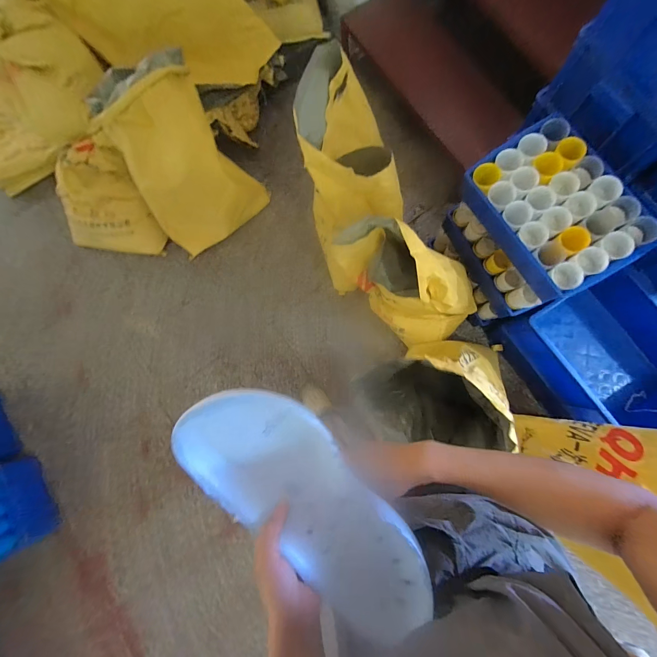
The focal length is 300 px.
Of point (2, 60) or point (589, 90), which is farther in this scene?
point (2, 60)

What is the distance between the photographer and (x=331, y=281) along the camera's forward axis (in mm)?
1316

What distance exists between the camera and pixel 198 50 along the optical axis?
131.2 cm

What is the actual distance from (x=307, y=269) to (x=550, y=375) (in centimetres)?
99.2

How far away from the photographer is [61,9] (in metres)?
1.263

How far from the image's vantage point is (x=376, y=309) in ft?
3.763

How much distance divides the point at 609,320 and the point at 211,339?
1484 mm

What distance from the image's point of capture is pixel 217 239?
4.518 feet

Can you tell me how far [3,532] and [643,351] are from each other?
7.901 ft

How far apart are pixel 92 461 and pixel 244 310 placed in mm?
938

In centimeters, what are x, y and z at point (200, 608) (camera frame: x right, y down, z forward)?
(-51.8, 113.4, 122.4)

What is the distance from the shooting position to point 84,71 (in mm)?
1216

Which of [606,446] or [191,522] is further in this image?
[191,522]

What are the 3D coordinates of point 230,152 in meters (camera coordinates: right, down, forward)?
(-0.478, -0.861, 1.481)

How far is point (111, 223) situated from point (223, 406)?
1465mm

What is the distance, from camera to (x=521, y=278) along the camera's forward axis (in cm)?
84.8

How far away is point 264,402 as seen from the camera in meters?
0.327

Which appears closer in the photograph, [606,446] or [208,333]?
[606,446]

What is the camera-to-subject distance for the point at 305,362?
1.285 metres

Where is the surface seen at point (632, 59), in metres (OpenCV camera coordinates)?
(0.668, -0.592, 0.665)

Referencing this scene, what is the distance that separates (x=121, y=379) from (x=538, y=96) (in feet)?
6.116
